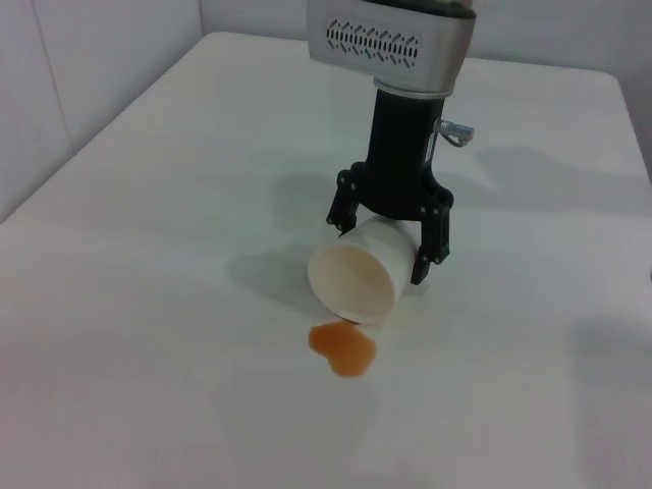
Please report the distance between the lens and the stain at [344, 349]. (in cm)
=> The camera is 46.3 centimetres from the stain at [344, 349].
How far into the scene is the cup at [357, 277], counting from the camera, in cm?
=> 46.1 centimetres, roughly.
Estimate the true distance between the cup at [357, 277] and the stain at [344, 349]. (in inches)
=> Roughly 2.2 inches.
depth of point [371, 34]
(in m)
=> 0.383 metres.
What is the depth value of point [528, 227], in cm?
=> The depth is 59.1 centimetres.
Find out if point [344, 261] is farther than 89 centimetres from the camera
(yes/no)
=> no
